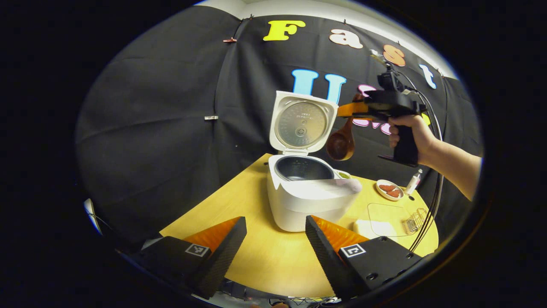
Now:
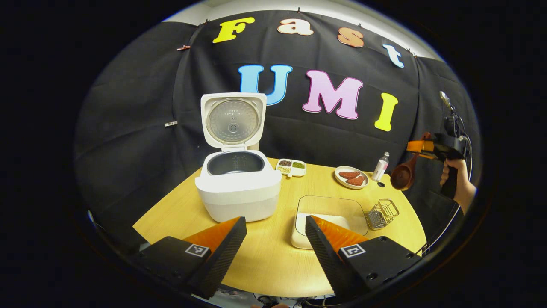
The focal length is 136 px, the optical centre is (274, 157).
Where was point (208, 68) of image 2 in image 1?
[258, 66]
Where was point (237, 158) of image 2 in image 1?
[298, 163]
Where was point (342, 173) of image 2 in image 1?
[381, 185]
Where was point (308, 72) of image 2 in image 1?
[360, 86]
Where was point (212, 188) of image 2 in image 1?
[305, 194]
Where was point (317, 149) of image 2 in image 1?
[360, 160]
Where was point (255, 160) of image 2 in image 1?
[321, 167]
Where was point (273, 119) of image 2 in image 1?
hidden
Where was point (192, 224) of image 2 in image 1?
[248, 233]
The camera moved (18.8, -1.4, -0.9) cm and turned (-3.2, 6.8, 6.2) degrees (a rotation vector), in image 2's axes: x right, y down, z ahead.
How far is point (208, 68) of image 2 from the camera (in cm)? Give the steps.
In image 1: (258, 66)
Lens distortion: too large to triangulate
Depth ≈ 65.2 cm
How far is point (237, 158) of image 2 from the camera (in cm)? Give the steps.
In image 1: (298, 163)
Lens distortion: small
With the camera's turn undone = (298, 163) rotated by (3.2, -6.8, -6.2) degrees = (282, 154)
Shift in x = 282 - 237 = 45 px
Pixels from centre = 282 - 274 = 8 px
Depth = (focal length · move right - pixels from centre · move ahead) / shift = (136 · 18.8 - 8 · (-0.9)) / 45 = (2556.8 - (-7.2)) / 45 = 2564 / 45 = 57.0 cm
